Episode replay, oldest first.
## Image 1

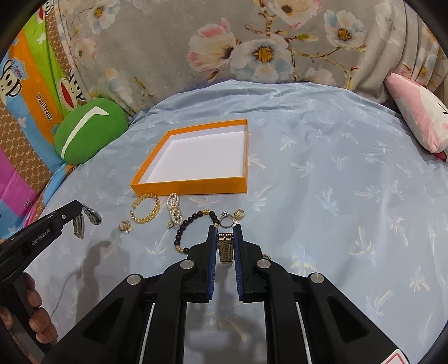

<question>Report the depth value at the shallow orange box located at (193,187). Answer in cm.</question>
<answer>26.5</answer>
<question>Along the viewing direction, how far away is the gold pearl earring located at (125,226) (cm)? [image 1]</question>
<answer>24.9</answer>
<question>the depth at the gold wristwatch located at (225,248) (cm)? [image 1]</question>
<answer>12.5</answer>
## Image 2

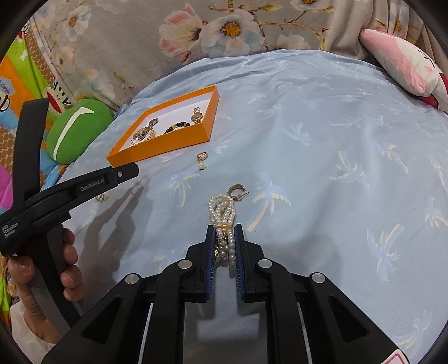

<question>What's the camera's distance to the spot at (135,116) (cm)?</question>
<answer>50.1</answer>
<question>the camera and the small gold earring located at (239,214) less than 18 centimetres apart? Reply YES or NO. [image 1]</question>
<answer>NO</answer>
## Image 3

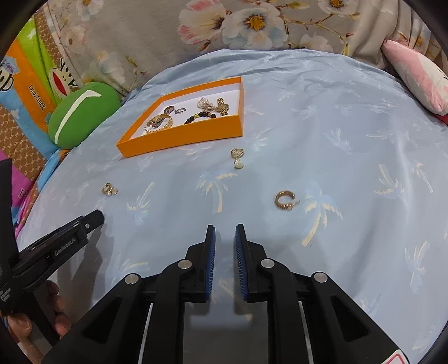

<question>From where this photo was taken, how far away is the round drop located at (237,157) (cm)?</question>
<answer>19.0</answer>
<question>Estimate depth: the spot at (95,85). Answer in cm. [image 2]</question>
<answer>50.0</answer>
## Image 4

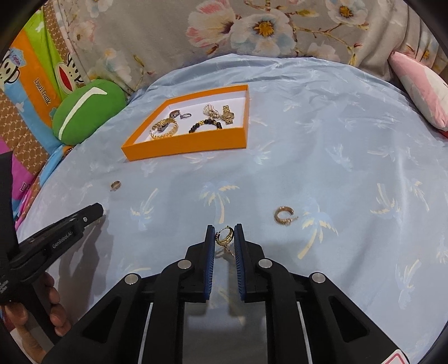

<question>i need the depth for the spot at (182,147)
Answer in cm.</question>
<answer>23.7</answer>
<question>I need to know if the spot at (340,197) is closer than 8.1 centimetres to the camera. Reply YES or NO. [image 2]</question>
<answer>NO</answer>
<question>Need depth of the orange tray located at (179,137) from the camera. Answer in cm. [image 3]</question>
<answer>22.6</answer>
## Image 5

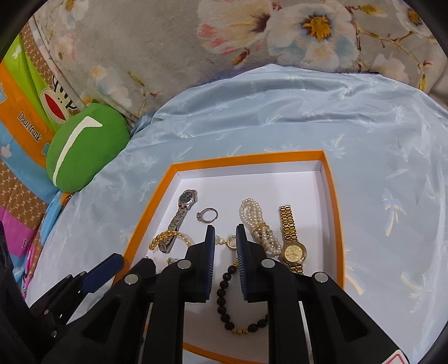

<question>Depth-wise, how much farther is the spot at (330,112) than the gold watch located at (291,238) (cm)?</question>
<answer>8.5</answer>
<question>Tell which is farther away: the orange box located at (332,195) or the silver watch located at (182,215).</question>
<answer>silver watch</answer>
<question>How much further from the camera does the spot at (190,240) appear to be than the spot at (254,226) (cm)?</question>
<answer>2.4</answer>
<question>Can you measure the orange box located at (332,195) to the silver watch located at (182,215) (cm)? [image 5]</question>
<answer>16.9</answer>
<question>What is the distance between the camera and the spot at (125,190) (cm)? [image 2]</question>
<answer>23.0</answer>
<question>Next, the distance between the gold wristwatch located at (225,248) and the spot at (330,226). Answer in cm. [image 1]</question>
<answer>15.0</answer>
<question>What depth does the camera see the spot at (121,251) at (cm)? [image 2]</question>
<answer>15.6</answer>
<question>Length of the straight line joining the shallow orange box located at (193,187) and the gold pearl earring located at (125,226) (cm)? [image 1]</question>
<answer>13.3</answer>
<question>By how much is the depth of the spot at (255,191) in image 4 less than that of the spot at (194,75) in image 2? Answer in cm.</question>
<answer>30.7</answer>
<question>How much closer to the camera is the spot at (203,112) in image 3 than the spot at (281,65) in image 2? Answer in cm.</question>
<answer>10.0</answer>
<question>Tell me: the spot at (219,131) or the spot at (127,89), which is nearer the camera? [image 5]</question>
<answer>spot at (219,131)</answer>
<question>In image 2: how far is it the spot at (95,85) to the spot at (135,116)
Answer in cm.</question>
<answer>33.5</answer>
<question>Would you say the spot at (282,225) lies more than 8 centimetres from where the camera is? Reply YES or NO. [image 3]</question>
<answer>YES</answer>
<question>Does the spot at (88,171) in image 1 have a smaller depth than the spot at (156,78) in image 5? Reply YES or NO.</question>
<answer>NO</answer>
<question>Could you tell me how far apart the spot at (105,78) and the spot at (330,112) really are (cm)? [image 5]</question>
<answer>58.9</answer>
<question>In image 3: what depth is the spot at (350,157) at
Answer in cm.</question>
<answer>15.2</answer>
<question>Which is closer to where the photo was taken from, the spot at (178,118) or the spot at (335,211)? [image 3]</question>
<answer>spot at (335,211)</answer>
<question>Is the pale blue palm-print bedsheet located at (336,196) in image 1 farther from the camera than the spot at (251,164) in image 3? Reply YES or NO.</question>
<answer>YES</answer>
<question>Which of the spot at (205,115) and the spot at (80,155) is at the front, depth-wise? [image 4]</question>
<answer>spot at (205,115)</answer>
